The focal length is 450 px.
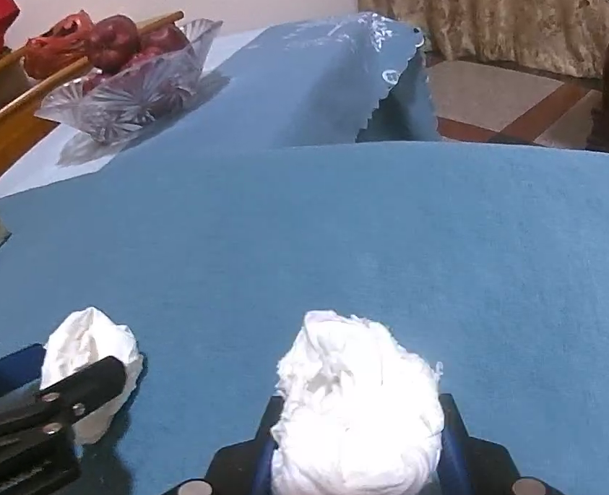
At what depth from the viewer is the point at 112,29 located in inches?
18.26

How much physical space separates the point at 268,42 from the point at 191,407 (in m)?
0.694

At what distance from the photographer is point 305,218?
0.858ft

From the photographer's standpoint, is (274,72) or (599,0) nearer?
(274,72)

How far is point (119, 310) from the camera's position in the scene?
10.01 inches

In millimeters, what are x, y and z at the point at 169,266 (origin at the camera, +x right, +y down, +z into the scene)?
(-86, 11, 272)

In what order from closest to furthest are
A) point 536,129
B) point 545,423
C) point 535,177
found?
point 545,423
point 535,177
point 536,129

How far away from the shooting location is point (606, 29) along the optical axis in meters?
1.342

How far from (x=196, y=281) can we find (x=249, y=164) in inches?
4.47

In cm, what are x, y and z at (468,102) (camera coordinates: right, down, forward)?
(59.8, -55.9, 152.9)

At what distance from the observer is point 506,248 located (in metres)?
0.203

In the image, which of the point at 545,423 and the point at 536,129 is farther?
the point at 536,129

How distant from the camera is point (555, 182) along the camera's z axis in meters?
0.223

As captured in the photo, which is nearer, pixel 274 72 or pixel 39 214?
pixel 39 214

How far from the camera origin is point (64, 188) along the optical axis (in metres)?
0.445

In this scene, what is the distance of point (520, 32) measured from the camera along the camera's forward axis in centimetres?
165.5

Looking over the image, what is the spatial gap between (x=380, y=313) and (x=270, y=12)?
2.039 metres

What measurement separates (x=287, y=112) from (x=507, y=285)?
316 mm

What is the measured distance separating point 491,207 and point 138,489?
8.76 inches

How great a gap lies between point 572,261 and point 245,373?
16.3 centimetres

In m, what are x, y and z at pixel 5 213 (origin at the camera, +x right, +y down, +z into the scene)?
(-0.373, -0.052, 0.459)

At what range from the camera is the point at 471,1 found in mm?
1725

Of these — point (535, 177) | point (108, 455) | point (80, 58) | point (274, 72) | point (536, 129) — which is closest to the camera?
point (108, 455)
